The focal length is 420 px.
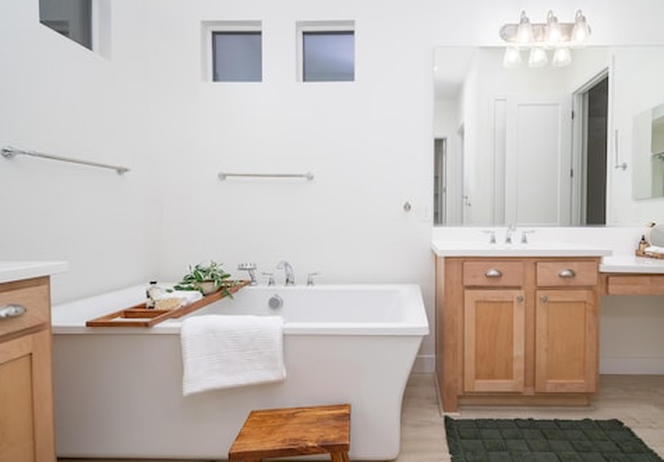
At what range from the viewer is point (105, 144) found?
7.91ft

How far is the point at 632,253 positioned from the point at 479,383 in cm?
141

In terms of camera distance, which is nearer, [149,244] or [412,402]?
[412,402]

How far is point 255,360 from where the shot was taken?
1.65 m

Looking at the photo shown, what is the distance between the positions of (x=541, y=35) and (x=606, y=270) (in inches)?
59.6

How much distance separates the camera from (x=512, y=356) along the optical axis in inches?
82.7

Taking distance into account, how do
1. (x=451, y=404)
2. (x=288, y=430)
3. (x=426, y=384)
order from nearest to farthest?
(x=288, y=430) < (x=451, y=404) < (x=426, y=384)

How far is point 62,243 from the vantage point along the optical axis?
81.6 inches

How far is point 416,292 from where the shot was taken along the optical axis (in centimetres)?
243

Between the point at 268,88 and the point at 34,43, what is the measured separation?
1233mm

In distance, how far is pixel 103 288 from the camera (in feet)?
7.71

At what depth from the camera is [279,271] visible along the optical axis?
279cm

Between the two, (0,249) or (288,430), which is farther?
(0,249)

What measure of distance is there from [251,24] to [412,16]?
1034 mm

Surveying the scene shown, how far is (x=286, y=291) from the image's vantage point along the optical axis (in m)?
2.63

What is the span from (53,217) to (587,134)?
3053mm

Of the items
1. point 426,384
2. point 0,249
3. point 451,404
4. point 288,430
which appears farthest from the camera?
point 426,384

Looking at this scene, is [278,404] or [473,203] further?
[473,203]

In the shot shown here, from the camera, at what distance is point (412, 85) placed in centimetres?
271

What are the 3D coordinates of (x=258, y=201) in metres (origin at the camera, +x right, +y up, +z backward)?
(-0.48, 0.19, -2.80)

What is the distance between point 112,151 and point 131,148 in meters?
0.17

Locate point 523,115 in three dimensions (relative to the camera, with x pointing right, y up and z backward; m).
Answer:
(1.23, 0.74, -2.68)

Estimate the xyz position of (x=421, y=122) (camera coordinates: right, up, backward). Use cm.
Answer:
(58, 69, -272)
